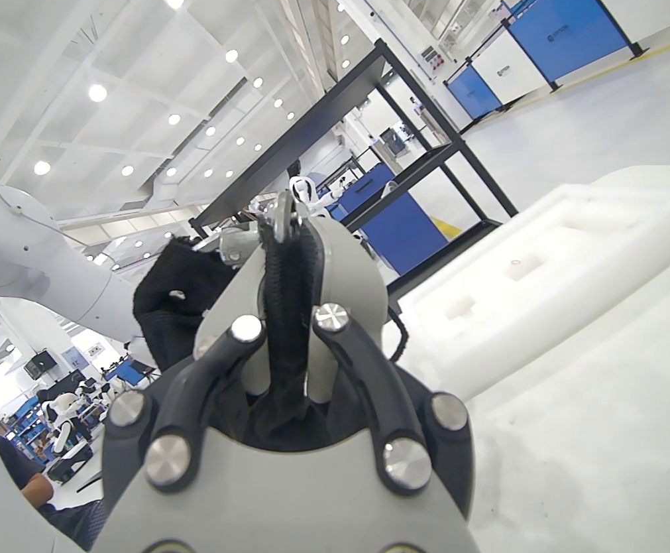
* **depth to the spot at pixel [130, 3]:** 285.3 cm
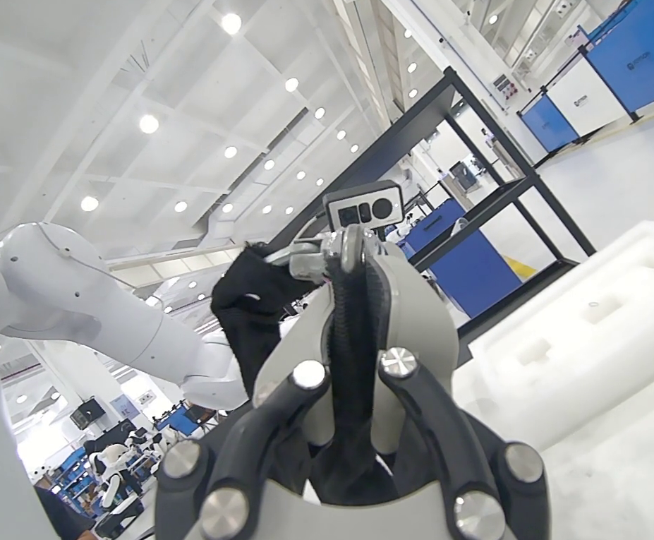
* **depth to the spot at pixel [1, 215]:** 383.3 cm
